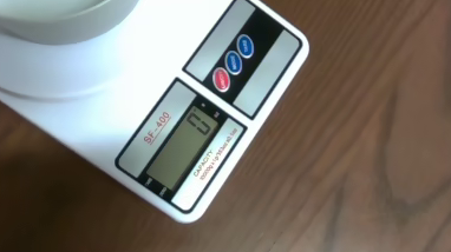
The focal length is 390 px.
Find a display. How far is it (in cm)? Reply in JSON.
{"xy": [194, 131], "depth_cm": 24.0}
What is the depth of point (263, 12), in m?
0.26
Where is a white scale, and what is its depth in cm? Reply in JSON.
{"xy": [155, 95], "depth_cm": 23.8}
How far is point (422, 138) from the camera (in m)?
0.27
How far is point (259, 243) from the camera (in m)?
0.25
